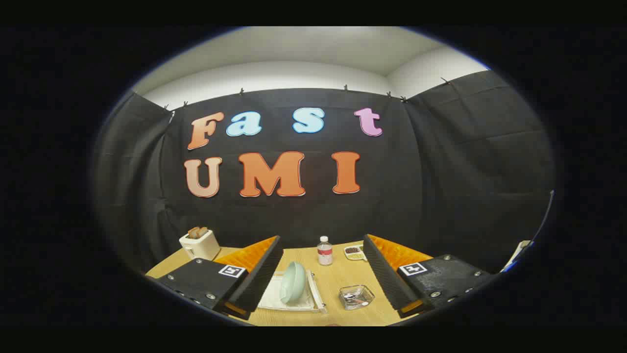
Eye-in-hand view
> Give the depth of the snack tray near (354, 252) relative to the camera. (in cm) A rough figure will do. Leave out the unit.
71
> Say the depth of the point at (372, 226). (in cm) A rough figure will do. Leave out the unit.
88
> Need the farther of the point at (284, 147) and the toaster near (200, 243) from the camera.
point at (284, 147)
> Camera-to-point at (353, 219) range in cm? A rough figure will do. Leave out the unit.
87
